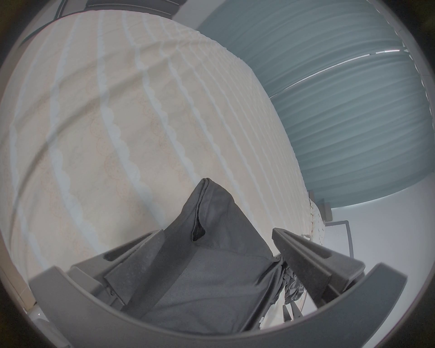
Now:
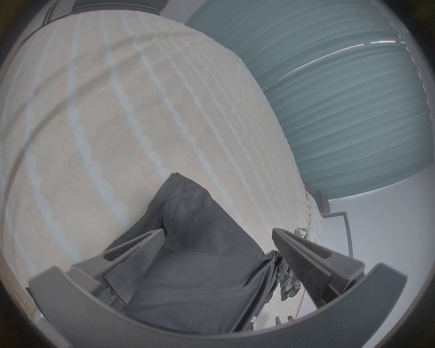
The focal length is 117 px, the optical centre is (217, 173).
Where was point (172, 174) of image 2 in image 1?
[203, 179]
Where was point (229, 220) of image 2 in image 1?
[247, 222]
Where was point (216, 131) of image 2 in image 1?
[235, 141]
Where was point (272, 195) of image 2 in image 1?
[280, 201]
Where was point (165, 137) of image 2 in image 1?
[196, 144]
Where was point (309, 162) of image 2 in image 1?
[313, 171]
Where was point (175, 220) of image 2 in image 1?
[205, 221]
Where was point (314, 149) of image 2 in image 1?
[319, 158]
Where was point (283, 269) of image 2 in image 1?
[289, 271]
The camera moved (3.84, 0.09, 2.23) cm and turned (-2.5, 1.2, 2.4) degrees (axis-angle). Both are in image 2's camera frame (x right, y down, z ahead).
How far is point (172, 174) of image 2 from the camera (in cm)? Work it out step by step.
Match in image 1: (203, 179)
Lens distortion: small
Corrected for the turn = (203, 179) rotated by (2.5, -1.2, -2.4) degrees = (201, 175)
Disparity in x = 201 − 172 = 29 px
Pixels from centre = 201 − 217 = -16 px
Depth = (focal length × move right − pixels from centre × move ahead) ÷ disparity = (117 × 3.84 − (-16) × 2.23) ÷ 29 = (449.28 − (-35.68)) ÷ 29 = 484.96 ÷ 29 = 16.7 cm
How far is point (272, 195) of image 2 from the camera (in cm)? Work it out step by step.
Match in image 1: (280, 201)
Lens distortion: too large to triangulate
Depth by eye ≈ 40.3 cm
